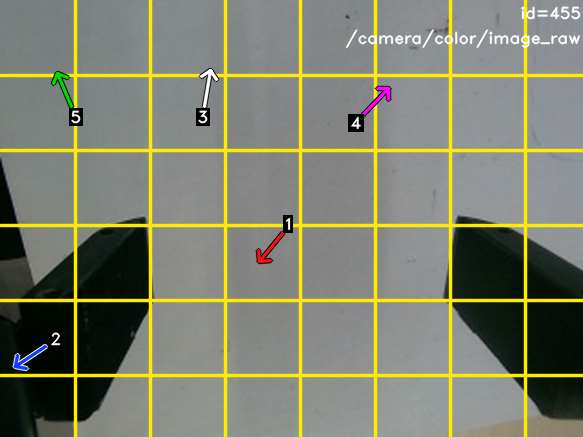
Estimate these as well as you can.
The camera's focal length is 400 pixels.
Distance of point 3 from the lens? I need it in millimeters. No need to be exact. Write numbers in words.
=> Two hundred two millimetres.
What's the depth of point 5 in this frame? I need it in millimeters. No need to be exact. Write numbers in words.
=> One hundred eighty-seven millimetres.
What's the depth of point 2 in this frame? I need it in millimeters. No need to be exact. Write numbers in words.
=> Fifty-four millimetres.
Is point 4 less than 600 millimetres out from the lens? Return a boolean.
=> True
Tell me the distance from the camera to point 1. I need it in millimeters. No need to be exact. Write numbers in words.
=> Two hundred thirty-four millimetres.
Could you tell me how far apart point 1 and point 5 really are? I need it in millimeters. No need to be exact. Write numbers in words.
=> One hundred forty-five millimetres.
